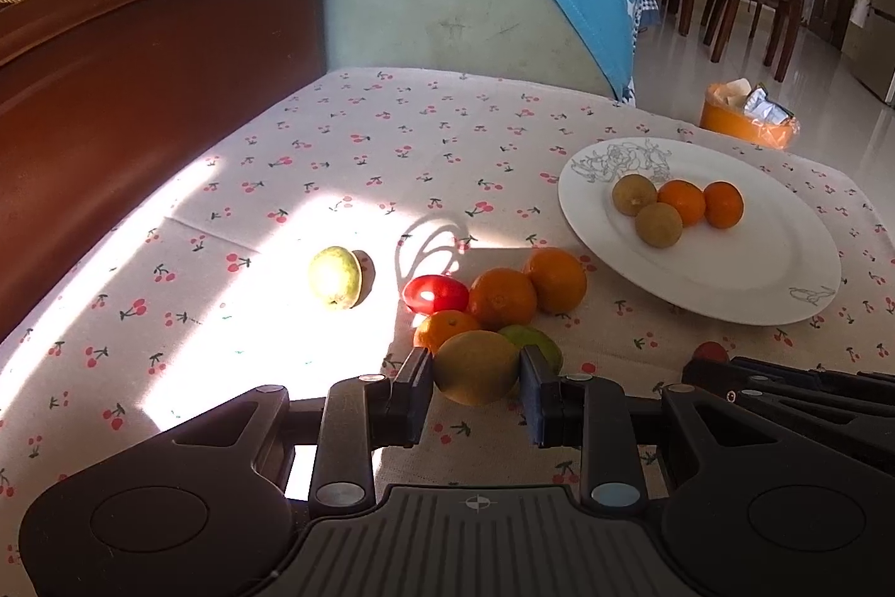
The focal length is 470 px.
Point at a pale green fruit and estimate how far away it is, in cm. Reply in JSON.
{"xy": [335, 276], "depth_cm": 21.7}
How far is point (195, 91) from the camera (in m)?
0.31
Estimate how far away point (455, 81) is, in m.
0.46
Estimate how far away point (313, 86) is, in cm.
44.2
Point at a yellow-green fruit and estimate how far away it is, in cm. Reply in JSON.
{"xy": [476, 366], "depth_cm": 13.9}
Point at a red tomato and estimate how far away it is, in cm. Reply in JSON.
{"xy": [435, 294], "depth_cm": 21.8}
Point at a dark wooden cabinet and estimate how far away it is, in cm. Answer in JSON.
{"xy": [102, 73], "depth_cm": 21.7}
